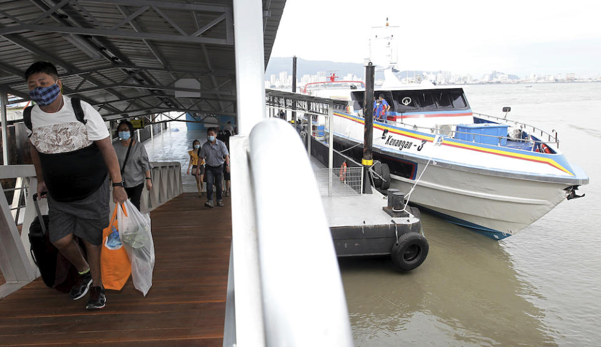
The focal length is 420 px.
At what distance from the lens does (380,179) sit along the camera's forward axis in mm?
12352

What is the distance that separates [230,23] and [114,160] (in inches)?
143

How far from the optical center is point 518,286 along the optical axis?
8781 millimetres

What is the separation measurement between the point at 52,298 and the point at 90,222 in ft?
2.79

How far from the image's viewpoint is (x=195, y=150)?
11.2 meters

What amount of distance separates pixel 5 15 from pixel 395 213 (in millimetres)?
7511

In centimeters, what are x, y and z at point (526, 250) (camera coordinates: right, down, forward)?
(584, 199, 1079)

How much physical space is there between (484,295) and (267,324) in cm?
899

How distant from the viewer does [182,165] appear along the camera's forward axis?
20.6 metres

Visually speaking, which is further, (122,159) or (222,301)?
(122,159)

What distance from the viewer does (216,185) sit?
795 cm

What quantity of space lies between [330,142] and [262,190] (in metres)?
11.3

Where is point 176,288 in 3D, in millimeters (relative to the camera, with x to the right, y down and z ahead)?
(-1064, 986, 3578)

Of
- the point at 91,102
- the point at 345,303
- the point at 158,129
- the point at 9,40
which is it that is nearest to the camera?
the point at 345,303

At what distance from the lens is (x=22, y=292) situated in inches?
133

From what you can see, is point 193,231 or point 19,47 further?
point 19,47

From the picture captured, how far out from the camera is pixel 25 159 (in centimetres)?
1446

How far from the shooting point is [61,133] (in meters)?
2.56

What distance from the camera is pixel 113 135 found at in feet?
60.2

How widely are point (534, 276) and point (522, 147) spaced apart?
3.80 meters

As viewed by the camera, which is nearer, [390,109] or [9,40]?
[9,40]

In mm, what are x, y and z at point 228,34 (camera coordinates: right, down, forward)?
(-992, -1916, 5734)

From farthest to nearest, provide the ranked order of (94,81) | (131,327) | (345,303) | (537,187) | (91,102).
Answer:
(91,102) → (94,81) → (537,187) → (131,327) → (345,303)
